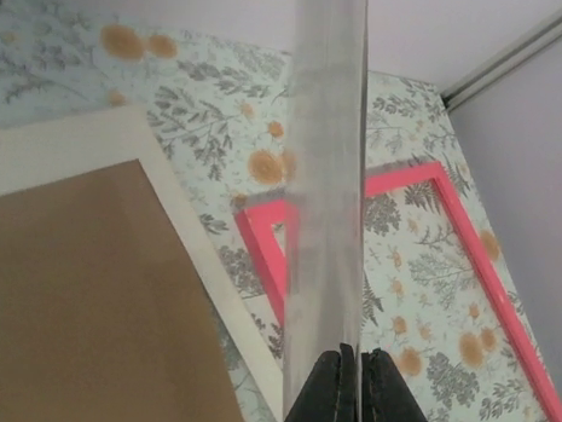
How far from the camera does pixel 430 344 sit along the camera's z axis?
57.5 centimetres

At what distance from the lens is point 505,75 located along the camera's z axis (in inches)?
29.90

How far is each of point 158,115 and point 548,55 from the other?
1.824 ft

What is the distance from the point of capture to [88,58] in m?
0.481

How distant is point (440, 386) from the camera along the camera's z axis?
1.830ft

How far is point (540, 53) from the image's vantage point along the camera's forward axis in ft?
2.342

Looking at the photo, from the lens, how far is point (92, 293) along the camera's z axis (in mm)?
399

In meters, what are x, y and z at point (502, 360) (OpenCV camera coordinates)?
(0.276, 0.187, 0.631)

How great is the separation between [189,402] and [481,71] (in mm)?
645

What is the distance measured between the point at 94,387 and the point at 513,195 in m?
0.623

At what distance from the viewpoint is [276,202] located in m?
0.508

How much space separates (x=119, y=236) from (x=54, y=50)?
0.175 meters

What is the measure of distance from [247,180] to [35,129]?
188 millimetres

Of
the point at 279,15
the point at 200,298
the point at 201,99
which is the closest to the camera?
the point at 200,298

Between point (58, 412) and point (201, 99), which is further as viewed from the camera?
point (201, 99)

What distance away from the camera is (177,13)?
1.750 feet

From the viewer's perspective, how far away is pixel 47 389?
361 mm

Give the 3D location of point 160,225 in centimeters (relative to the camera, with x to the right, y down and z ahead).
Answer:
(-9.8, 1.1, 44.8)

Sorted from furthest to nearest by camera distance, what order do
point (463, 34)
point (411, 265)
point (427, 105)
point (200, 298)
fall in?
point (427, 105), point (463, 34), point (411, 265), point (200, 298)

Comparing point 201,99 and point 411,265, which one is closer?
point 201,99

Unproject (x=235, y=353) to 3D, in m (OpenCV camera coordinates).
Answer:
(-0.036, 0.117, 0.444)

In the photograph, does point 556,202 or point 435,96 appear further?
point 435,96
